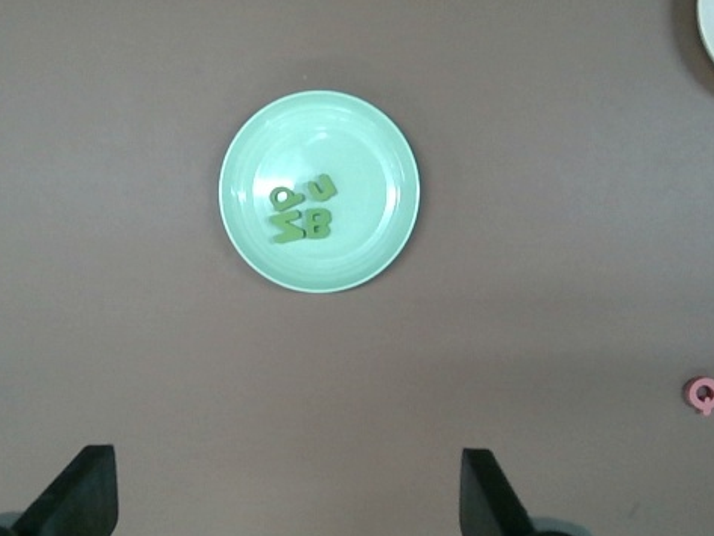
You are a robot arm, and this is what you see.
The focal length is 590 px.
Prompt: Does a 0.4 metres opening suffice to grasp the plate at [317, 177] across its width?
Response: yes

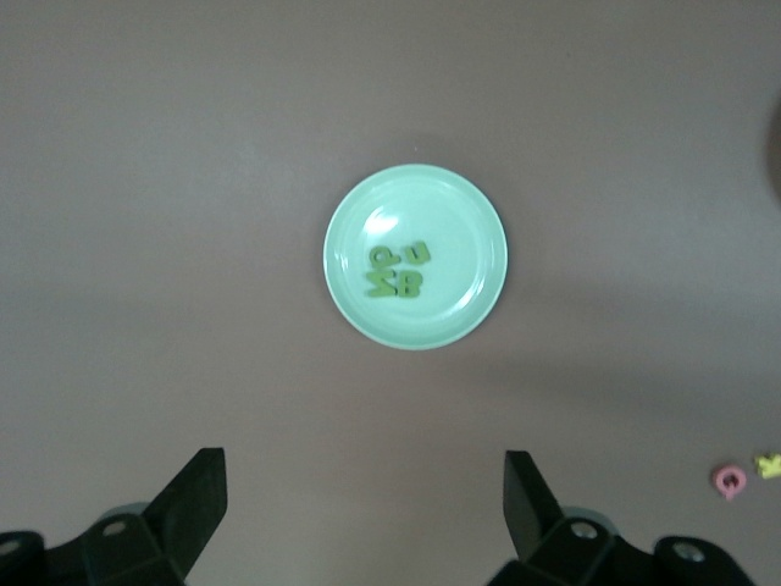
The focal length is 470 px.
Prompt: Does a 0.09 metres opening suffice to grasp the green plate at [416, 244] across its width?
Response: no

